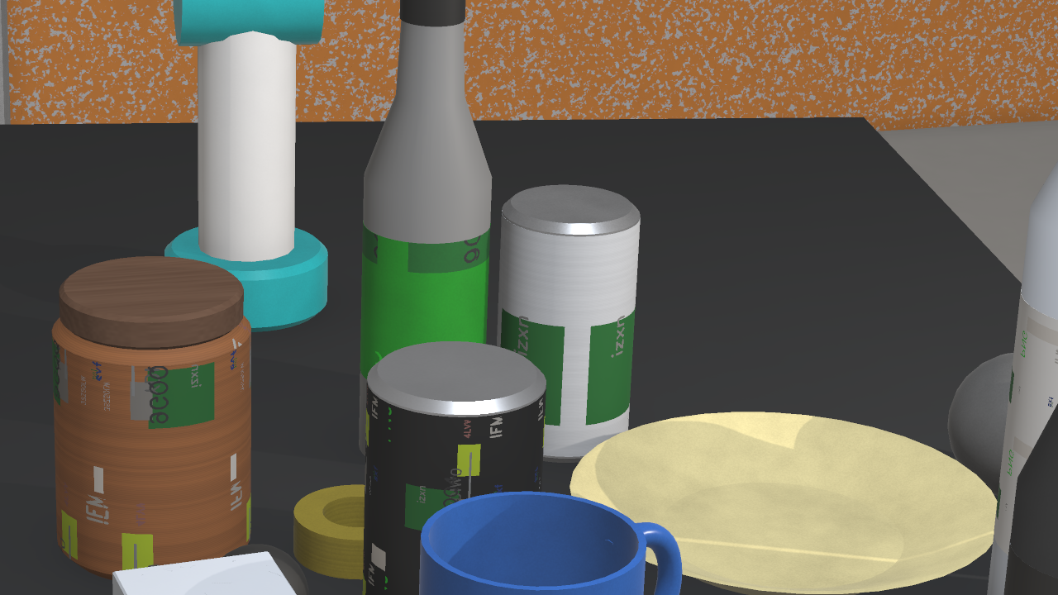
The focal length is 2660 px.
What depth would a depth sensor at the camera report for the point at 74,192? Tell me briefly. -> About 1.64 m.
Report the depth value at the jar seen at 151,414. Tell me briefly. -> That's 1.11 m.
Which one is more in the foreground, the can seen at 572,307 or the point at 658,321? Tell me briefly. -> The can seen at 572,307 is nearer the lens.
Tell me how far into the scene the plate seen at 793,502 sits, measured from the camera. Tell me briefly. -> Approximately 1.24 m.
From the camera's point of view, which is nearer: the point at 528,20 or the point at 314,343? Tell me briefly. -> It looks like the point at 314,343 is nearer.
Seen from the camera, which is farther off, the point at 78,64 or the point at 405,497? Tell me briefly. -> The point at 78,64 is the more distant one.
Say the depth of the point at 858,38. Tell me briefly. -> 4.04 m.
